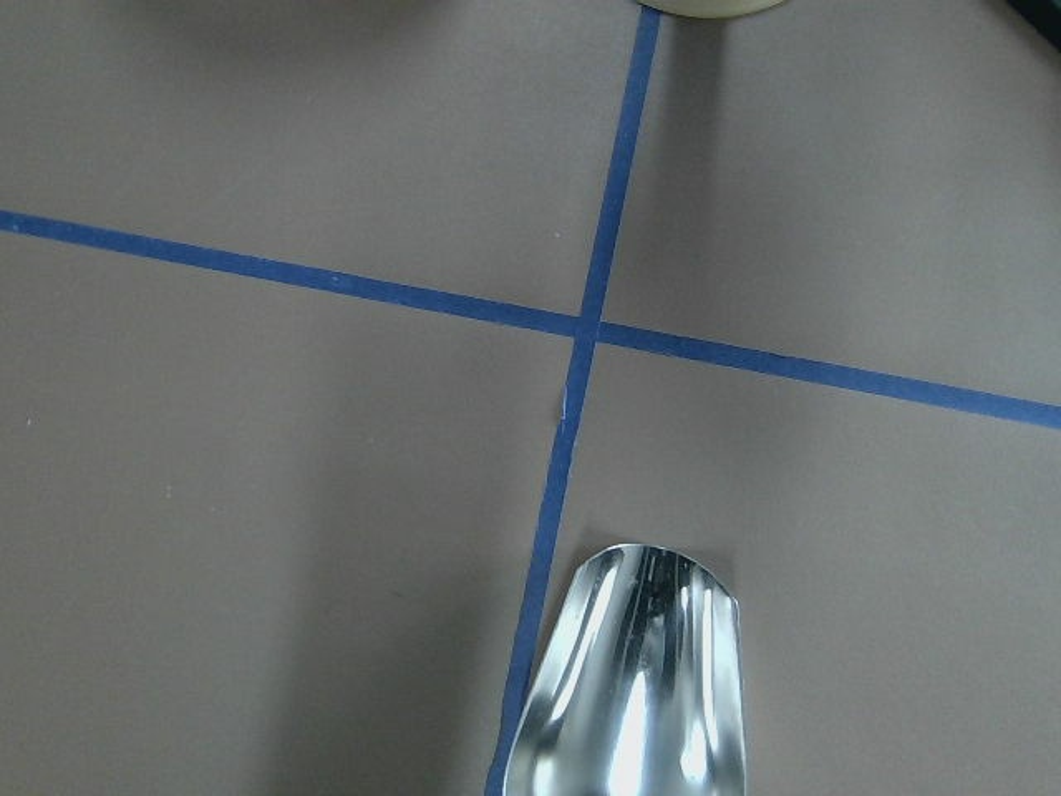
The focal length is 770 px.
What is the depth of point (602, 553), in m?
0.345
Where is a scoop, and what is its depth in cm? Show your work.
Position in the image: (632, 713)
Endpoints: (539, 669), (740, 669)
Size in the image = 740 − 539 = 201 px
True size ≈ 8.7 cm
Depth = focal length × true size / size in the image = 770 × 8.7 / 201 = 33.3 cm
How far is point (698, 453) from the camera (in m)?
0.351
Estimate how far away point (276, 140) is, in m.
0.372
